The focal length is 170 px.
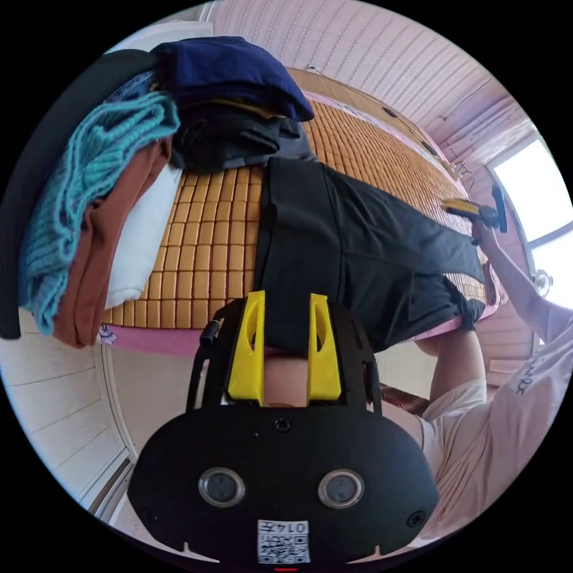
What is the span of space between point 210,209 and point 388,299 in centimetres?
35.3

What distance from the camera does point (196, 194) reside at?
9.40 inches

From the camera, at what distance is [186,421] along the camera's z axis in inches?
1.69

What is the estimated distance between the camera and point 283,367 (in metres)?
0.226

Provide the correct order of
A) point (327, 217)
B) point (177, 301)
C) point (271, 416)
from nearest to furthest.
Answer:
1. point (271, 416)
2. point (177, 301)
3. point (327, 217)

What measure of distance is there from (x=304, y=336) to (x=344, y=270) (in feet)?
0.412

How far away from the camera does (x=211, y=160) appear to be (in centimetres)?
20.4

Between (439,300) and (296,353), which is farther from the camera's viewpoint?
(439,300)

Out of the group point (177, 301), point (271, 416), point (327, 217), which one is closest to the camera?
point (271, 416)

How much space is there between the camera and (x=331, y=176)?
291 mm

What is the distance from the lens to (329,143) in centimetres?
34.8

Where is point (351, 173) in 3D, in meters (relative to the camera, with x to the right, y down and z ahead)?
(0.158, -0.296, 0.342)

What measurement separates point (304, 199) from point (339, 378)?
28.6cm

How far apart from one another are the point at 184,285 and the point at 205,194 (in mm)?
164

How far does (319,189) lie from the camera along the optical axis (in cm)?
28.0

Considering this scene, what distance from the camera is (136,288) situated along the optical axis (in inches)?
6.06

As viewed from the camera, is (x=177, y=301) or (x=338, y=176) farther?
(x=338, y=176)

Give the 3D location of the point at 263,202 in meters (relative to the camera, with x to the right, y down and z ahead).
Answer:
(-0.042, -0.154, 0.261)

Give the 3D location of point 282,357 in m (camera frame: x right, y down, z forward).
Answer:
(-0.009, 0.099, 0.246)

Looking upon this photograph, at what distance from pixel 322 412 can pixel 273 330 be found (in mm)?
188

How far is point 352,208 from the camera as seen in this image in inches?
11.20

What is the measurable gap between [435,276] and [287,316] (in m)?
0.414

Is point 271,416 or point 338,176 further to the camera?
point 338,176
